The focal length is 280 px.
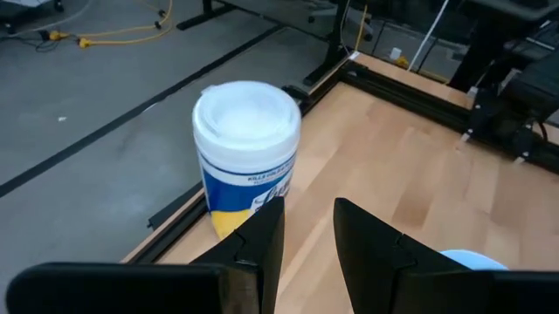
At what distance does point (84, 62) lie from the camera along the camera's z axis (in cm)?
204.6

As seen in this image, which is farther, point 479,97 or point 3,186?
point 3,186

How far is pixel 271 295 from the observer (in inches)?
2.92

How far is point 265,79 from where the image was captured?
7.068 feet

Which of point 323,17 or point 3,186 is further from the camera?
point 323,17

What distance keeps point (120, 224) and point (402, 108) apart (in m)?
1.258

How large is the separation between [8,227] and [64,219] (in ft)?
0.687

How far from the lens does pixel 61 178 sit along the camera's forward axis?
1.394 metres

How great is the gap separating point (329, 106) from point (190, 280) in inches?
24.59

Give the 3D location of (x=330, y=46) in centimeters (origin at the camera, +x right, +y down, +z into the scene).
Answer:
(39.4, -91.9, 228.2)

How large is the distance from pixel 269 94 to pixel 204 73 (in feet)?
6.569

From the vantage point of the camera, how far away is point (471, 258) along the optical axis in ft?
1.198

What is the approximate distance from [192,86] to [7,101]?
42.89 inches

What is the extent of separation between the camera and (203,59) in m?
2.243

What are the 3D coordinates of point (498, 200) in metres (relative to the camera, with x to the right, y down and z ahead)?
(0.388, 0.072, 0.501)

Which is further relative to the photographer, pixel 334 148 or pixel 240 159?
pixel 334 148

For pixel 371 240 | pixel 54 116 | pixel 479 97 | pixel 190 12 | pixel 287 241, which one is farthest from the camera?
pixel 190 12

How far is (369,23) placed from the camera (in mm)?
2892

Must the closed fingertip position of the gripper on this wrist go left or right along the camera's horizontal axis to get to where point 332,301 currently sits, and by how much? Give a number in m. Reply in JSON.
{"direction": "right", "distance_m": 0.055}

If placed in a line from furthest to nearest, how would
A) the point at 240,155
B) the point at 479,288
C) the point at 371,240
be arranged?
the point at 240,155, the point at 371,240, the point at 479,288

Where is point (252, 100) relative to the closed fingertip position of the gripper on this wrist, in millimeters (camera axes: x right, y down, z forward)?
(-39, -78, 170)

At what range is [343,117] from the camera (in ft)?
2.015

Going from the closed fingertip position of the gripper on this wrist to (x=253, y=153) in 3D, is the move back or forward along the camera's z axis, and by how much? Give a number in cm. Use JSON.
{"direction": "forward", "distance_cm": 14.1}

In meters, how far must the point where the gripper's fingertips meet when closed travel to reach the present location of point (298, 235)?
0.322

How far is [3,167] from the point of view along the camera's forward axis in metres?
1.402

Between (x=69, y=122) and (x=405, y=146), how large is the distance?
6.081 ft

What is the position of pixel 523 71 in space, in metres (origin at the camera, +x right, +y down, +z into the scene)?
(0.439, -0.162, 0.508)
